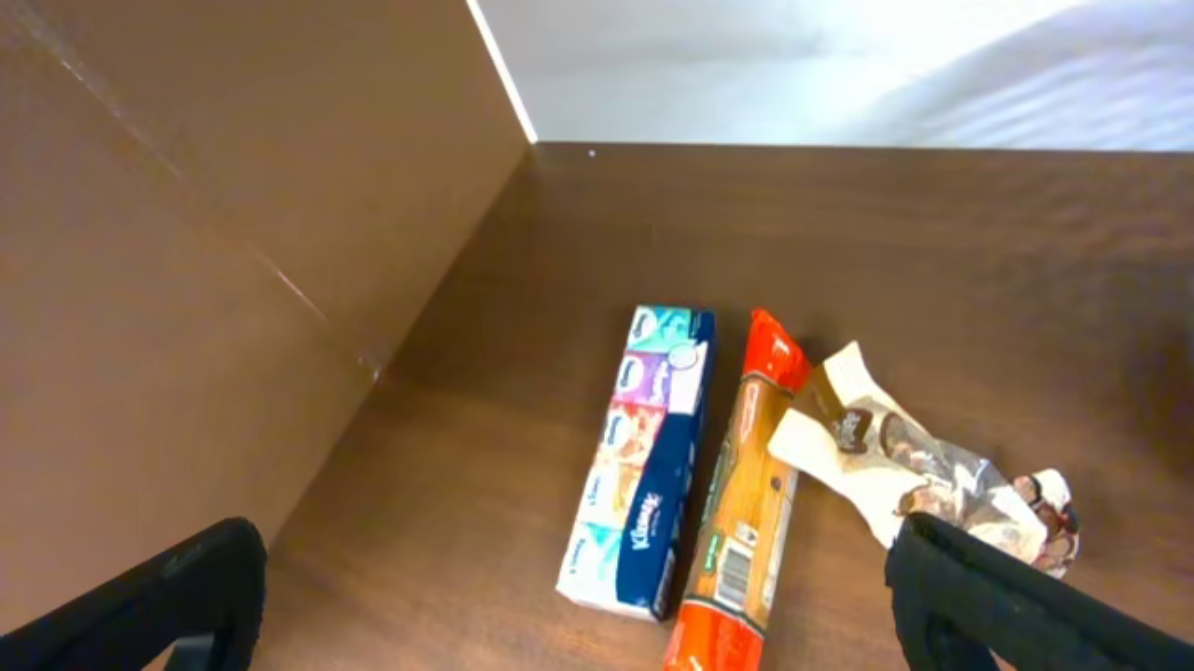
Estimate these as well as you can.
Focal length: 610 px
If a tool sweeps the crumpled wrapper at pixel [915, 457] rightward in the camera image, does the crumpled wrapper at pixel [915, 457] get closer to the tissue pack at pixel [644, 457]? No
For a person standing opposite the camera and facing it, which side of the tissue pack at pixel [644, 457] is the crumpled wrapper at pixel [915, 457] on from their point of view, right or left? Left
